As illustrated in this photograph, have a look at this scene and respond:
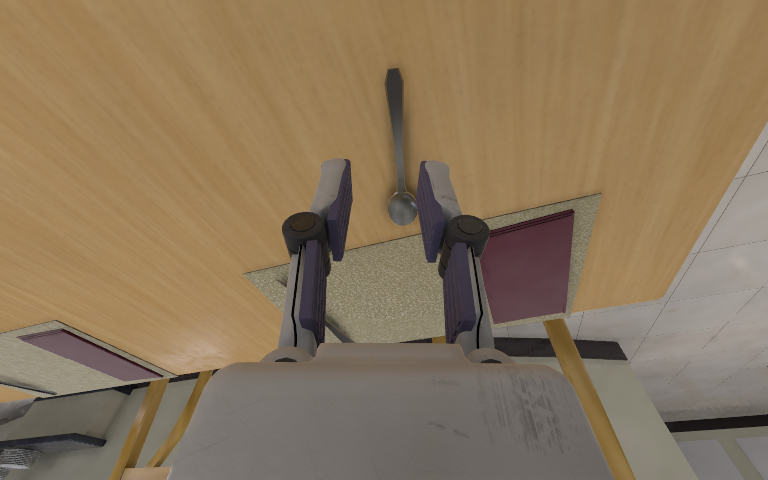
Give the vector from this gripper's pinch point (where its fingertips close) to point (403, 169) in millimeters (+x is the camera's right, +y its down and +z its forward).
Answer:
(14, -35, 86)

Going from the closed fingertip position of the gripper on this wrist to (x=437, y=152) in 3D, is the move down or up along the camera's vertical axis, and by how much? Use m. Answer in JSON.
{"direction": "up", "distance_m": 0.048}

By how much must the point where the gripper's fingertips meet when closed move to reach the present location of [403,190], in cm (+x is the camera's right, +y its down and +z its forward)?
(1.5, -2.1, 10.0)

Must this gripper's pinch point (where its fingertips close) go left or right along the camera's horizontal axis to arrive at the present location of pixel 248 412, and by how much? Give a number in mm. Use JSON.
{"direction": "left", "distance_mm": 23}

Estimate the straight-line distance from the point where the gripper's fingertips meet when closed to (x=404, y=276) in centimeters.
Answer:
20.0

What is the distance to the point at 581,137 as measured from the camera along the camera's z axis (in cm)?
21.3

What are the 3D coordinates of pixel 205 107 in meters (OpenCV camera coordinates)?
(-0.122, -0.091, 0.198)

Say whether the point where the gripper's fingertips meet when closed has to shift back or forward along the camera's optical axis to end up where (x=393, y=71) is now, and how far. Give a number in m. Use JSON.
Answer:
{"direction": "forward", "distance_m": 0.046}

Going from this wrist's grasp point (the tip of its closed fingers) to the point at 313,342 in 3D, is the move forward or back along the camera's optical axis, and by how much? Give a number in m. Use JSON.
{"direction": "back", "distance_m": 0.054}

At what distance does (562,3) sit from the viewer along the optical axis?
15.9 centimetres

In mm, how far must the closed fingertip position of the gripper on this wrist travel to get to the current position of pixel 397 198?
114

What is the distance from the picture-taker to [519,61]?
0.587 feet

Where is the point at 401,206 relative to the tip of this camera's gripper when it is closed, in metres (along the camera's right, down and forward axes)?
(0.015, -0.010, 0.120)

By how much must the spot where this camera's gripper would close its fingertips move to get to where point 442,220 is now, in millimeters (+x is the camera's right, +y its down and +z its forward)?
(21, 12, -28)

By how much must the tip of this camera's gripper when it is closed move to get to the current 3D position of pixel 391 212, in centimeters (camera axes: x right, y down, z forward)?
(0.6, -0.5, 12.0)

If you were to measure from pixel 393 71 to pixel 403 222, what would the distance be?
0.399ft

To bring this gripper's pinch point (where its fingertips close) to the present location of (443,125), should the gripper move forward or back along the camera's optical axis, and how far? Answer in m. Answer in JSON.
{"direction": "forward", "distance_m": 0.072}

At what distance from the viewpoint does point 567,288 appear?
1.096 feet
